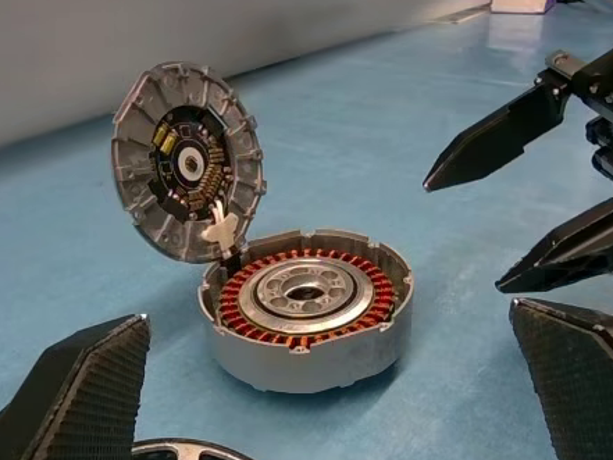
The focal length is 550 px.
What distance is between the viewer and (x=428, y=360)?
0.243 m

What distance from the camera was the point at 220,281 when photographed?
0.866 ft

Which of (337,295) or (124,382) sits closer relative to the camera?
(124,382)

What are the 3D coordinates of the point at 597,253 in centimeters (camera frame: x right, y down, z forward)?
(10.3, 0.9, 19.9)

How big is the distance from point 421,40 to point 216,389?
0.715 metres

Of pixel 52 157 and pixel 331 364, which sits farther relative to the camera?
pixel 52 157

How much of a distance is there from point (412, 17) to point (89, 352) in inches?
37.65

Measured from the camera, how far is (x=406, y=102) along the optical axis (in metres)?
0.573

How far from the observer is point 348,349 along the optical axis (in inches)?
8.23

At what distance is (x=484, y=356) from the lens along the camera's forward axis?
0.799ft

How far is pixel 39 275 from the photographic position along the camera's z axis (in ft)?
1.036

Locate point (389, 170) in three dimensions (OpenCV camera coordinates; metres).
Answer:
(0.063, -0.044, 0.425)

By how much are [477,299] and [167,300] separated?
0.161 metres

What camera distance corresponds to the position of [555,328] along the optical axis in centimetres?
9.2

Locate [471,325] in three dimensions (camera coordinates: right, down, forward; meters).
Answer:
(0.078, 0.046, 0.262)

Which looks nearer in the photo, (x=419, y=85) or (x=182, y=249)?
(x=182, y=249)

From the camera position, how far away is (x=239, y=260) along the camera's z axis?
274 millimetres

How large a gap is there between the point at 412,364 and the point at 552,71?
0.146 m

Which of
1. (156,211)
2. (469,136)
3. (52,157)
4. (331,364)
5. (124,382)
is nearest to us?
(124,382)

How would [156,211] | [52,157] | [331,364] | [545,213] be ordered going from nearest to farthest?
[331,364] < [156,211] < [545,213] < [52,157]

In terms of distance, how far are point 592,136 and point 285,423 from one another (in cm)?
18.6

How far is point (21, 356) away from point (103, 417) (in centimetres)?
21.0

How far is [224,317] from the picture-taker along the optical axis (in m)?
0.237
